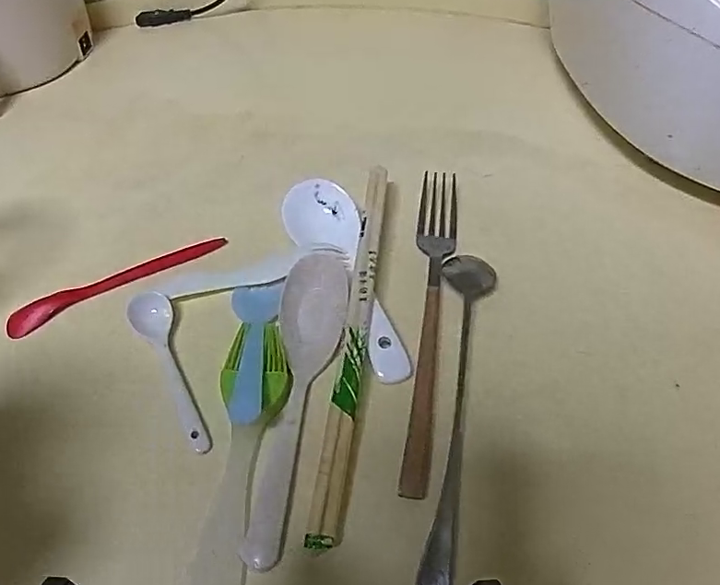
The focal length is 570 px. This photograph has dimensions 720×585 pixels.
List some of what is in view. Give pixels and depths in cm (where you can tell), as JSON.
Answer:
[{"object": "beige kettle", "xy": [8, 12], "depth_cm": 45.0}, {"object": "white rice cooker", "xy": [710, 29]}, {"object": "translucent paddle", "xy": [225, 546], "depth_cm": 21.2}, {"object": "small white spoon", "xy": [165, 354], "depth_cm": 27.8}, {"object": "fork", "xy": [428, 324], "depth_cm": 29.2}, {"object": "metal spoon", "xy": [454, 416], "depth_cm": 25.6}]

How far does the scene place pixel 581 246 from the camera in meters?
0.340

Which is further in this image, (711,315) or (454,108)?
(454,108)

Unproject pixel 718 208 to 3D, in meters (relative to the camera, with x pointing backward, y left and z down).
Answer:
(-0.382, -0.282, -0.084)

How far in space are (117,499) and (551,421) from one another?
0.207 m

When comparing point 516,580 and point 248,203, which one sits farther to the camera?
point 248,203

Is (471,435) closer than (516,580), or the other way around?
(516,580)

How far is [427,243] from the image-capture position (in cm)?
33.4

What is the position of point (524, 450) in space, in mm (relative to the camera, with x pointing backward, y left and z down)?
(-245, -76, 68)

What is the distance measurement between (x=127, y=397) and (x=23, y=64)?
0.455 meters

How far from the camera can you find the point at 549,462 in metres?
0.241

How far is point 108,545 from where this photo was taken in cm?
21.1

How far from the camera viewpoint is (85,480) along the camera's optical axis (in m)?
0.233

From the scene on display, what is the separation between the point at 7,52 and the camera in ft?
1.571

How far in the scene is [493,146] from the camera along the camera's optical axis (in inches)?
16.23

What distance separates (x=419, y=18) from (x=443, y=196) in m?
0.337

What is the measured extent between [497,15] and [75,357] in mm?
579

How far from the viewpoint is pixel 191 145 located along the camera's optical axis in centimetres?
41.9
